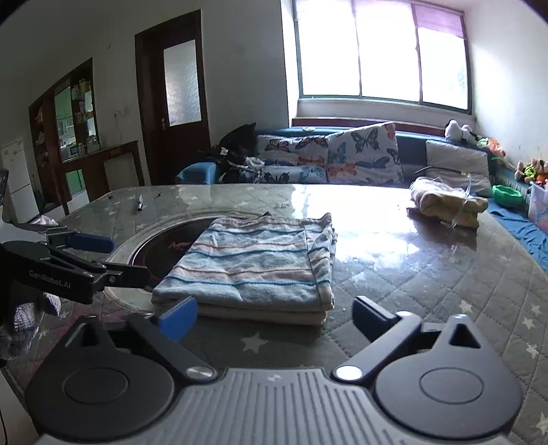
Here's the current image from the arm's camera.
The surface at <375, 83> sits 7.1 ft from the camera.
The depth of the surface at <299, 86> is 7.9 ft.
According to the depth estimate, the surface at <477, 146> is 4.9 ft from the camera.
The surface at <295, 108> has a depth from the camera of 7.4 ft.
